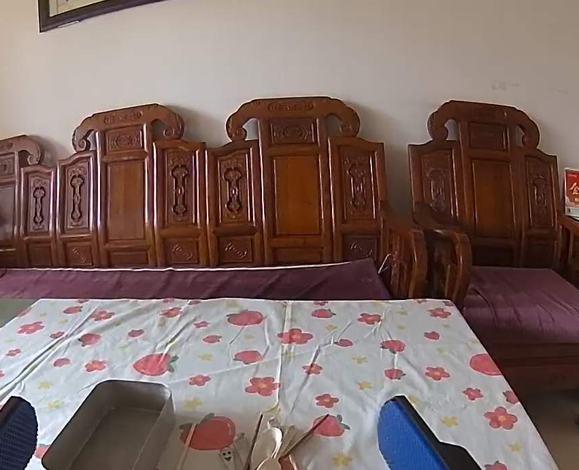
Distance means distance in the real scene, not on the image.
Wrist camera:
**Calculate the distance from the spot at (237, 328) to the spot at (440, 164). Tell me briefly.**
Roughly 113 centimetres in a straight line.

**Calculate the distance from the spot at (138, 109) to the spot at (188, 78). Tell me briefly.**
Roughly 25 centimetres in a straight line.

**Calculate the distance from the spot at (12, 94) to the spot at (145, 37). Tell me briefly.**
Roughly 75 centimetres in a straight line.

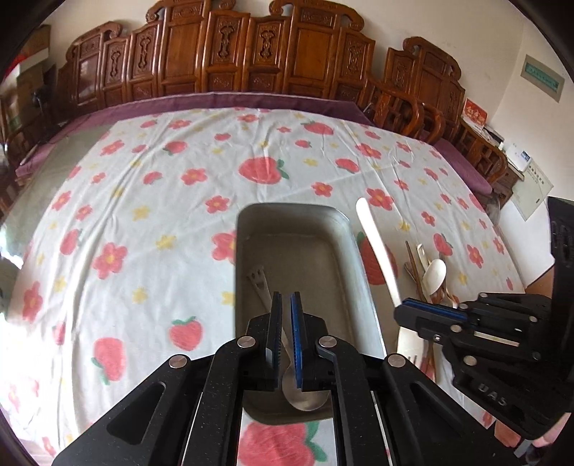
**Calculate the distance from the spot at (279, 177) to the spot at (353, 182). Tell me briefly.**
Roughly 13 centimetres in a straight line.

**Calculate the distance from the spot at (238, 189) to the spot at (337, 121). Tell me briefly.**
Roughly 42 centimetres in a straight line.

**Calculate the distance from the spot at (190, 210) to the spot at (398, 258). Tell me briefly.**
Roughly 30 centimetres in a straight line.

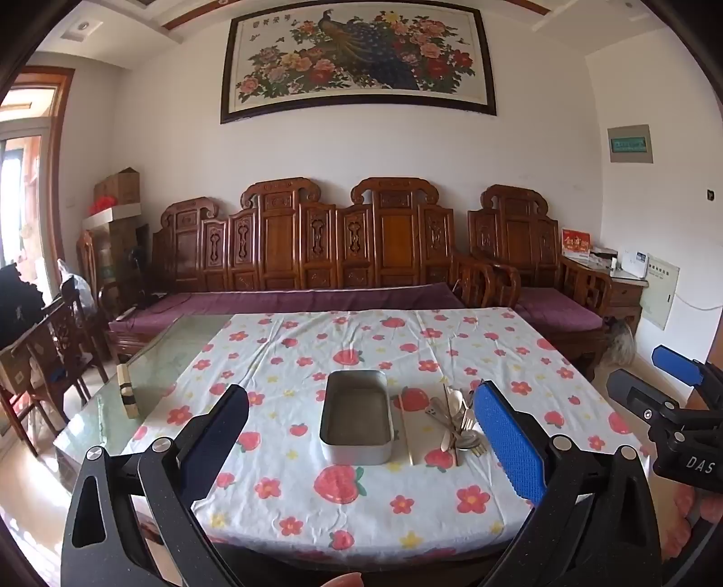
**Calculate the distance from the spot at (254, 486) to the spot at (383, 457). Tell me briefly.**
Roughly 22 centimetres in a straight line.

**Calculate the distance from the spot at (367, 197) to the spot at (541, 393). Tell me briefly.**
Roughly 139 centimetres in a straight line.

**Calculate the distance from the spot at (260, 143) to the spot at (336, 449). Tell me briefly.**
Roughly 176 centimetres in a straight line.

